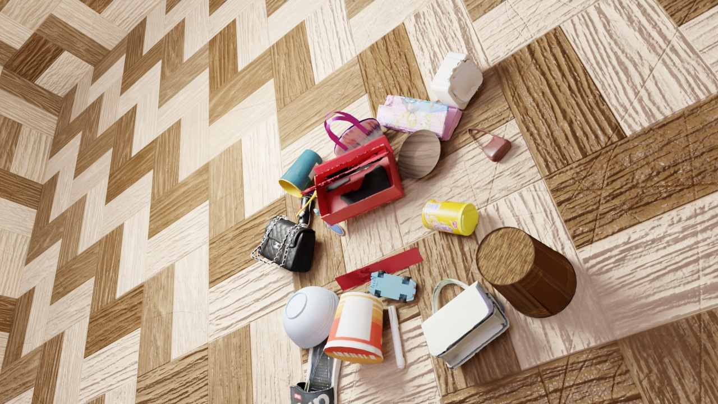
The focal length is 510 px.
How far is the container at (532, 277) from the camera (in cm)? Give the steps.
Opposite edges: (480, 242), (570, 302)
Real span ~ 18.7 cm
Span in pixels = sqrt((570 - 480)**2 + (302 - 242)**2) = 108 px
Distance from the camera = focal length * real span / span in pixels = 510 * 18.7 / 108 = 88.3 cm
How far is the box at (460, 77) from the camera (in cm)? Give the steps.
Opposite edges: (468, 55), (441, 102)
Real span ~ 12.4 cm
Span in pixels = sqrt((468 - 441)**2 + (102 - 55)**2) = 54 px
Distance from the camera = focal length * real span / span in pixels = 510 * 12.4 / 54 = 117.1 cm
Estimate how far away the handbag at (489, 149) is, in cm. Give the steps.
Opposite edges: (468, 128), (500, 160)
Real span ~ 9.9 cm
Span in pixels = sqrt((500 - 468)**2 + (160 - 128)**2) = 45 px
Distance from the camera = focal length * real span / span in pixels = 510 * 9.9 / 45 = 112.2 cm
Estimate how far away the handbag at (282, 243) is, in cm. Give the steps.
Opposite edges: (256, 247), (310, 269)
Real span ~ 14.9 cm
Span in pixels = sqrt((310 - 256)**2 + (269 - 247)**2) = 58 px
Distance from the camera = focal length * real span / span in pixels = 510 * 14.9 / 58 = 131.0 cm
